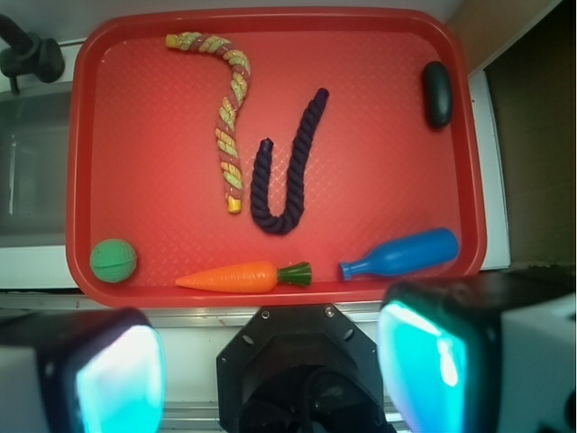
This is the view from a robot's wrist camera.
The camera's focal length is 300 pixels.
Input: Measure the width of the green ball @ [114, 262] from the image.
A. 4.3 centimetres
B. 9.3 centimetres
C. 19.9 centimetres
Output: A
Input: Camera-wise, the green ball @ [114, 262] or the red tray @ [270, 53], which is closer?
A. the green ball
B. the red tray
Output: A
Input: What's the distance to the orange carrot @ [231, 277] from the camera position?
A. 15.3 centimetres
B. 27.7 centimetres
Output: B
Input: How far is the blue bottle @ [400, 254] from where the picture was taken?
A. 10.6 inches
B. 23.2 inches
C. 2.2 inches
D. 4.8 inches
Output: A
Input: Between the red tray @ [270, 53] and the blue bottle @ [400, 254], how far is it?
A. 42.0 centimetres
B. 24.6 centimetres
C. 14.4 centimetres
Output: B
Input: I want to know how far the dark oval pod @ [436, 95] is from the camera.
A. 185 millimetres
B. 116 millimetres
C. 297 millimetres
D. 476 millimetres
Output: C
